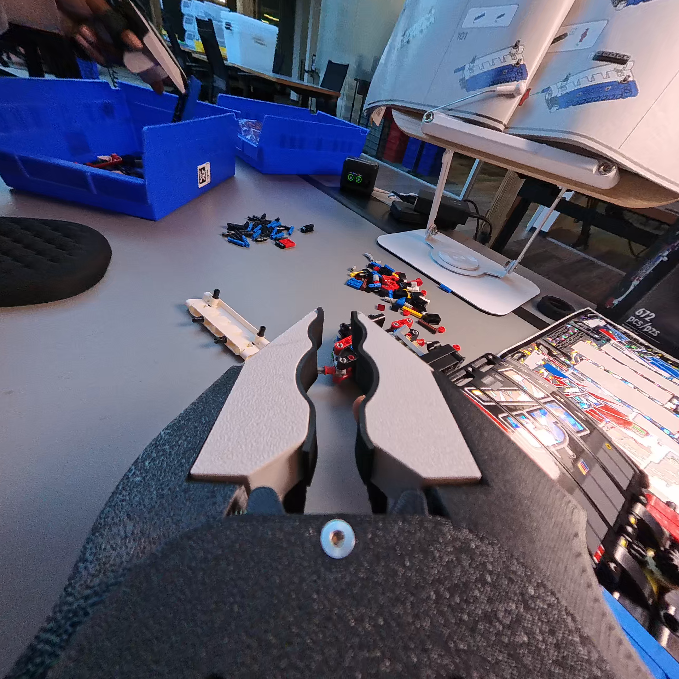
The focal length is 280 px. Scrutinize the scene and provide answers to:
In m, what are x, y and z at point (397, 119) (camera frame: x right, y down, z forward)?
(0.077, -0.293, 0.378)

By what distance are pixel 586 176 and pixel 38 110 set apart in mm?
659

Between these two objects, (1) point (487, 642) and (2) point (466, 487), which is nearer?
(1) point (487, 642)

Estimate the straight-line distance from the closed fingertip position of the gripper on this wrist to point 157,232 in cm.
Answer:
31.5

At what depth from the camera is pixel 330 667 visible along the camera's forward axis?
37mm

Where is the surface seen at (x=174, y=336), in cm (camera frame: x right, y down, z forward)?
(-13.5, -0.2, 23.2)

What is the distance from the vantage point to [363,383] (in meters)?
0.110

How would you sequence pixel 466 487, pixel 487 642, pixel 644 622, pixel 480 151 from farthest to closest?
pixel 480 151 → pixel 644 622 → pixel 466 487 → pixel 487 642

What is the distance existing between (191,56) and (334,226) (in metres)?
4.808

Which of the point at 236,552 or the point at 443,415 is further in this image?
the point at 443,415

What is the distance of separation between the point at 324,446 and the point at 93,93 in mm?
640

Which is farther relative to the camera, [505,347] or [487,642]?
[505,347]

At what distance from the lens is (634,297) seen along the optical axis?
35.8cm

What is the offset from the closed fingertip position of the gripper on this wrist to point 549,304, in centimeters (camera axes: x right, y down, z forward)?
(27.9, -3.2, 22.6)

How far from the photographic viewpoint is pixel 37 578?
0.120m

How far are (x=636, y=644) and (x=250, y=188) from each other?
0.635 m

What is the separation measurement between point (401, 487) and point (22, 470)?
198 millimetres

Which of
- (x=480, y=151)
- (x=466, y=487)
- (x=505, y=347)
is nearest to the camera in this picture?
(x=466, y=487)

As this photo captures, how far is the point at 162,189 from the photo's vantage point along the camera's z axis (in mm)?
355

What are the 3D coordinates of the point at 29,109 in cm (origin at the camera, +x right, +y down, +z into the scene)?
(-39.8, -29.6, 36.6)

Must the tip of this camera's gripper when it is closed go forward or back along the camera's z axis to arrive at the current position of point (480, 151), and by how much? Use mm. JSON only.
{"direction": "forward", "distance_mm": 180}

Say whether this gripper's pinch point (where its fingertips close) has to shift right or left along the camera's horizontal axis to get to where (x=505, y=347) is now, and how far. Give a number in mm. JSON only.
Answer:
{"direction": "right", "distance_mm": 181}

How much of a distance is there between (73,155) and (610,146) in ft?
2.223

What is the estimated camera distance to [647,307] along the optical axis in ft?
1.126

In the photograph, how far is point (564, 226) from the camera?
3303mm

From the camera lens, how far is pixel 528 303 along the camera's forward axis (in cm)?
39.9

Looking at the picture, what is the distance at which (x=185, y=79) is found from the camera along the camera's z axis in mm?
431
